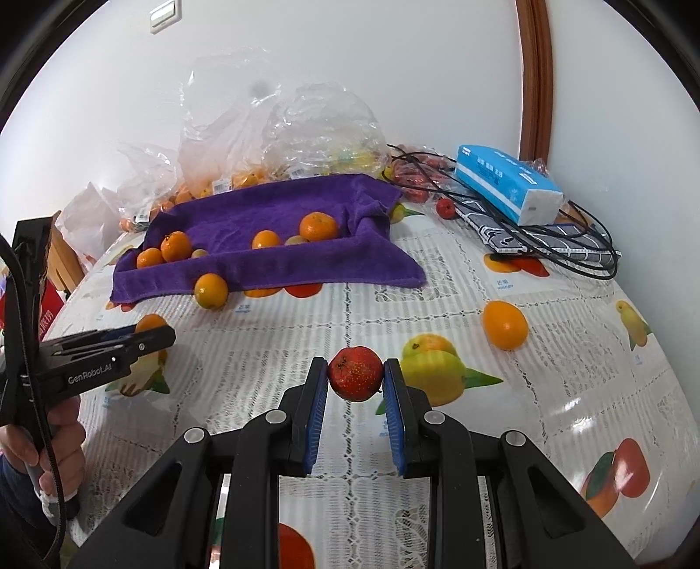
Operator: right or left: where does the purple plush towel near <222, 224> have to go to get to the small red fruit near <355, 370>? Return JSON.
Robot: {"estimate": "right"}
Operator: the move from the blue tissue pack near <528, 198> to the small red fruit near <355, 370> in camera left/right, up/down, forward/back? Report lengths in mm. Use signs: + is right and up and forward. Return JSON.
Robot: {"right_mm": -205, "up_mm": -147, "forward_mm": -150}
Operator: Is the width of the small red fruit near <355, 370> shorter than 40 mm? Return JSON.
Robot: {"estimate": true}
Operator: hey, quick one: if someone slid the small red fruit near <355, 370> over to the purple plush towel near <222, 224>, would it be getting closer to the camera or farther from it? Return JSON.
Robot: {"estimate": "farther"}
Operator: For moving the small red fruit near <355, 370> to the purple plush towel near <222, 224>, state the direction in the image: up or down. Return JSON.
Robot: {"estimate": "up"}
